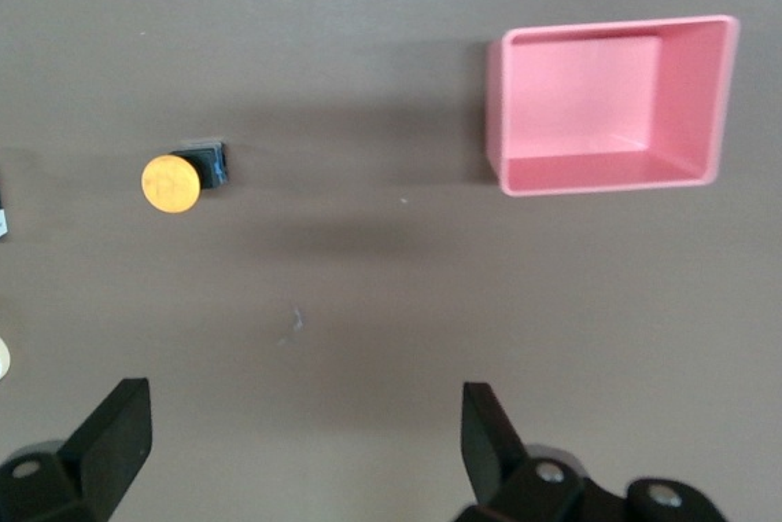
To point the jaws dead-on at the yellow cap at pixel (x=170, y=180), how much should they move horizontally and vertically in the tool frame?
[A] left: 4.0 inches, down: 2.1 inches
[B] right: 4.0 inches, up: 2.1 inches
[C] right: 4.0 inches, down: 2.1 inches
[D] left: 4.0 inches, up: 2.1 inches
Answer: [D] left: 4.0 inches, up: 2.1 inches
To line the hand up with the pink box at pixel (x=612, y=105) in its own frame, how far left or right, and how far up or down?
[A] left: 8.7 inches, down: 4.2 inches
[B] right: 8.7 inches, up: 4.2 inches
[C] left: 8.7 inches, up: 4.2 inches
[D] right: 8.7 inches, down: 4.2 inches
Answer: [B] right: 8.7 inches, up: 4.2 inches
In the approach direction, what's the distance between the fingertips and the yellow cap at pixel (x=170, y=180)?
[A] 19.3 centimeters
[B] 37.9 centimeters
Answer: [A] 19.3 centimeters
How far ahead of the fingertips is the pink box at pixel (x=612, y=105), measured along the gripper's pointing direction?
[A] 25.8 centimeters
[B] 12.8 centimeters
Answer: [A] 25.8 centimeters
